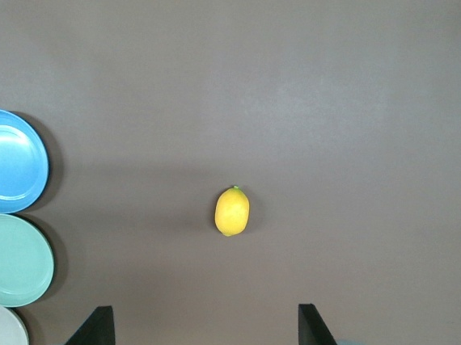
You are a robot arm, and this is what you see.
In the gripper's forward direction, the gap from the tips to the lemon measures 0.387 metres.
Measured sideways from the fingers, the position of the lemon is 0.021 metres to the right.
